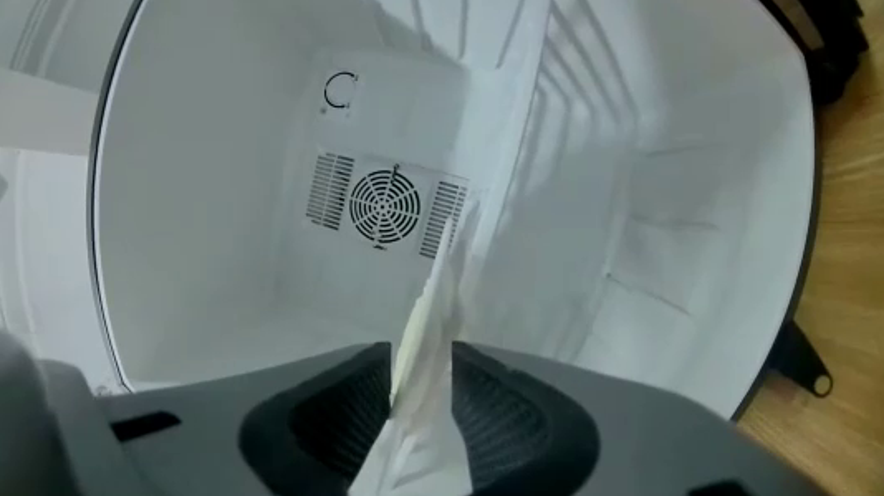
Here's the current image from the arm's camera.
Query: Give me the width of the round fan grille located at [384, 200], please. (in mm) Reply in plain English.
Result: Width-wise, the round fan grille located at [384, 200] comes in at 78 millimeters.
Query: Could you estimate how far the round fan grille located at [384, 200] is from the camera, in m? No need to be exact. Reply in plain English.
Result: Looking through the camera, the round fan grille located at [384, 200] is about 0.27 meters away.
